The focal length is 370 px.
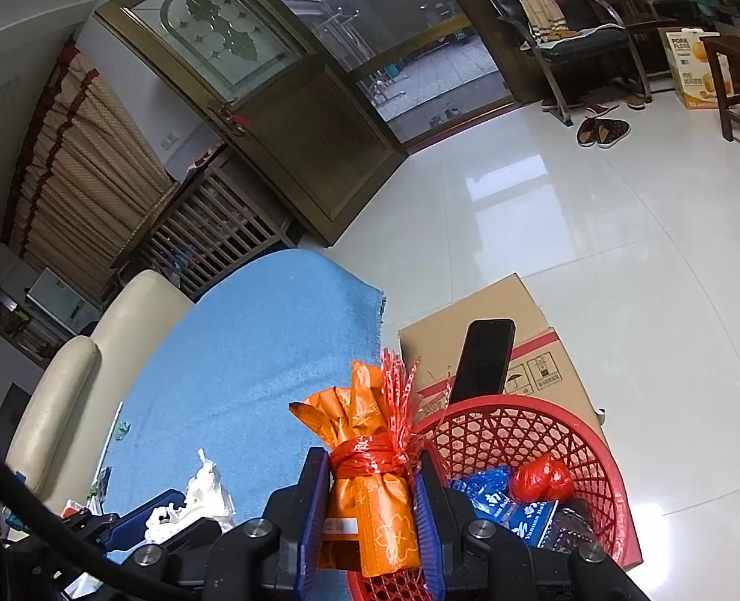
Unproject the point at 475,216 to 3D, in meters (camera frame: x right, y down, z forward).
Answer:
(0.465, -0.387, 1.582)

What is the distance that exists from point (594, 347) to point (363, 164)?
1914mm

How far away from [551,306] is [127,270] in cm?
358.2

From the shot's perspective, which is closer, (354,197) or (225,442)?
(225,442)

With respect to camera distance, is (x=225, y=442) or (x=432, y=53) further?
(x=432, y=53)

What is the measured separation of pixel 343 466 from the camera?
0.103 m

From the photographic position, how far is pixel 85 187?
2.716 meters

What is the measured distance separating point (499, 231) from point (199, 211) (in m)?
1.854

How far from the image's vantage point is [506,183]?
1.621m

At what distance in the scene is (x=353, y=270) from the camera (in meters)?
1.887

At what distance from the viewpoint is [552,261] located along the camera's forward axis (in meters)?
1.148

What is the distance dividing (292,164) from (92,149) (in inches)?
85.94

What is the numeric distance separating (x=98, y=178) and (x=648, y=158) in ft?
13.207

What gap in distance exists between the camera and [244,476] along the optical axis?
36.5cm

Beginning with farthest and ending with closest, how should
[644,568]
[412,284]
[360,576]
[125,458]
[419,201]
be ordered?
[419,201]
[412,284]
[125,458]
[644,568]
[360,576]

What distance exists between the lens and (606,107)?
1566 mm

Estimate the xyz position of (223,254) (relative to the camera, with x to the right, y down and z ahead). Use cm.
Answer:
(-103.6, -35.4, 249.7)

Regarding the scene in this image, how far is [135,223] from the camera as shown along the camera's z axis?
3069 millimetres

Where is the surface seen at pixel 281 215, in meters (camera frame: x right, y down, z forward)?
(-0.581, -0.579, 2.382)

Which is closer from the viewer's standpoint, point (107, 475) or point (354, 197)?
point (107, 475)

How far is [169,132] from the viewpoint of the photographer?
2489 millimetres

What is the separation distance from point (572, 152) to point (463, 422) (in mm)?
1675

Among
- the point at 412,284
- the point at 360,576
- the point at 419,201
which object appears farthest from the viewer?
the point at 419,201
